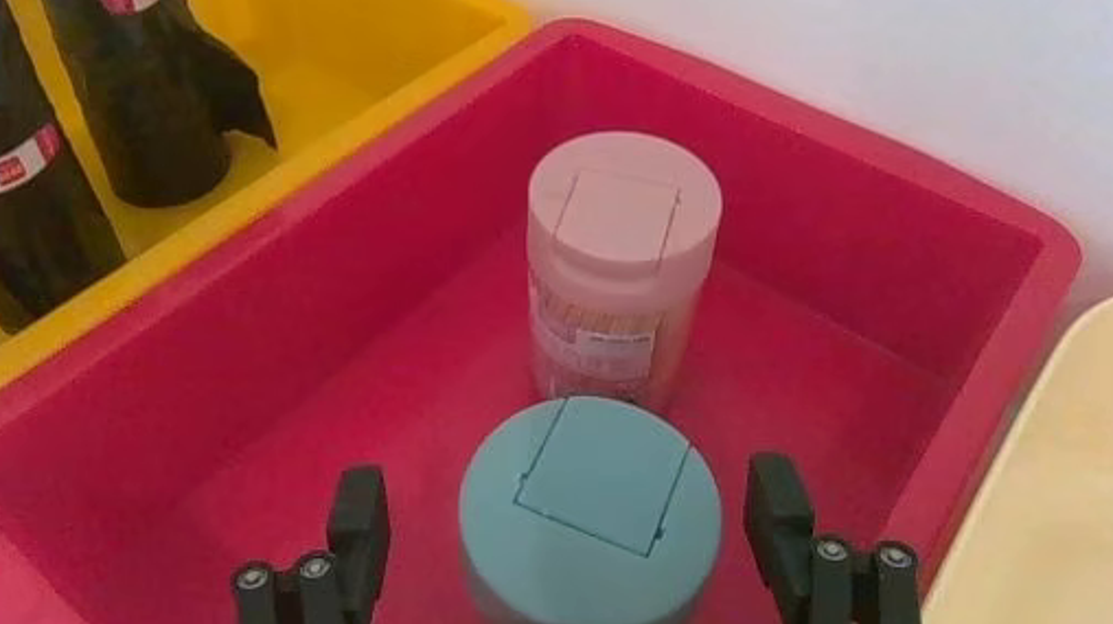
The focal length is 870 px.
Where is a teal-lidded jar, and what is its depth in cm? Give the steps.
Location: (588, 502)
Opposite edges: (461, 529), (719, 529)
Apparent span = 719 - 461 = 258 px
Actual span ≈ 4.9 cm
Distance from the camera = focal length × actual span / apparent span = 870 × 4.9 / 258 = 16.5 cm
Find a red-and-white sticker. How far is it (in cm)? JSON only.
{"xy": [18, 165], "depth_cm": 23.2}
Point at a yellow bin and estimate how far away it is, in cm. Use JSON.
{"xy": [356, 31], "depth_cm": 35.3}
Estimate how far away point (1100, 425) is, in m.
0.240
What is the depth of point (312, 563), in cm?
14.8
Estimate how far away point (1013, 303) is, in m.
0.214
